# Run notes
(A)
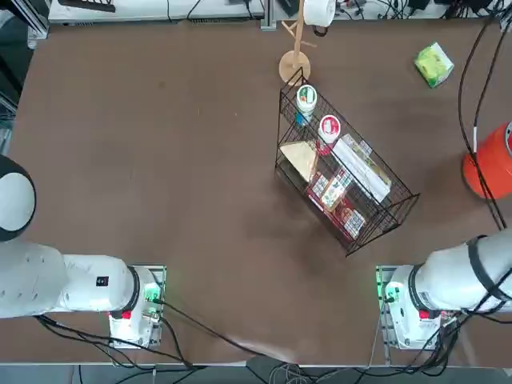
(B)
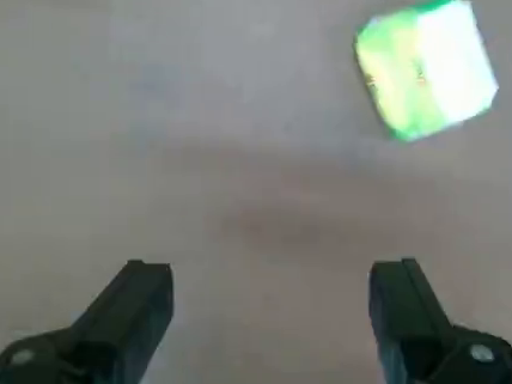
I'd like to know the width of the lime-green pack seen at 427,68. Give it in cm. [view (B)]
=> 12.9 cm
